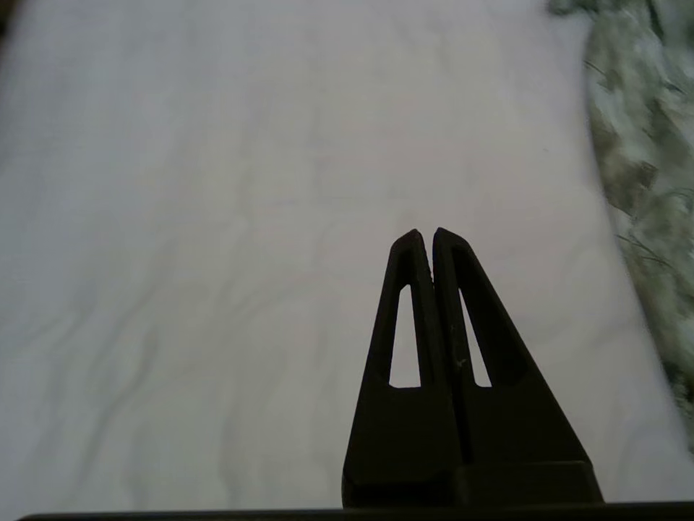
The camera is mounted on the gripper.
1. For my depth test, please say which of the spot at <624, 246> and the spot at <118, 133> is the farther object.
The spot at <118, 133>, it's more distant.
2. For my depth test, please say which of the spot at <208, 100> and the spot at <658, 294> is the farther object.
The spot at <208, 100>, it's more distant.
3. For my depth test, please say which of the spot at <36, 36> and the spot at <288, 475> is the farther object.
The spot at <36, 36>, it's more distant.
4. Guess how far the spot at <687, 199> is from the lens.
Estimated at 32.9cm.
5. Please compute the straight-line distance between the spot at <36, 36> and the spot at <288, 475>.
That's roughly 59.6cm.
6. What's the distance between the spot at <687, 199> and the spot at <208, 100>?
Just about 44.6cm.
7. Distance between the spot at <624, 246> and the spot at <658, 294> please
Approximately 4.5cm.
